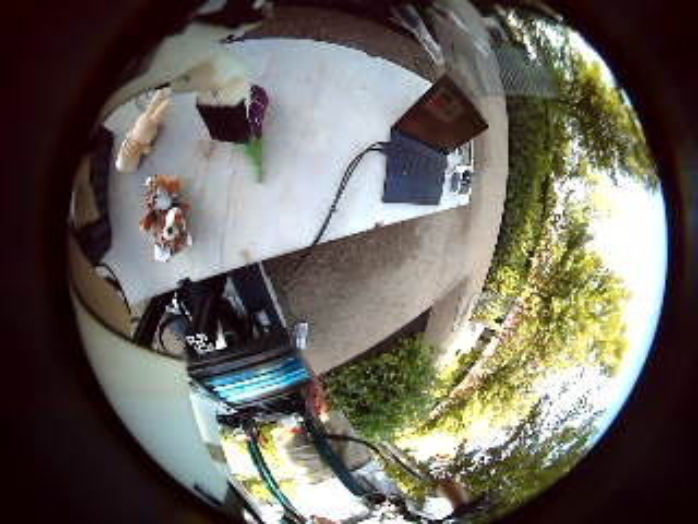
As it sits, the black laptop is 18.0 centimeters tall.
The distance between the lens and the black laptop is 43.5 centimeters.
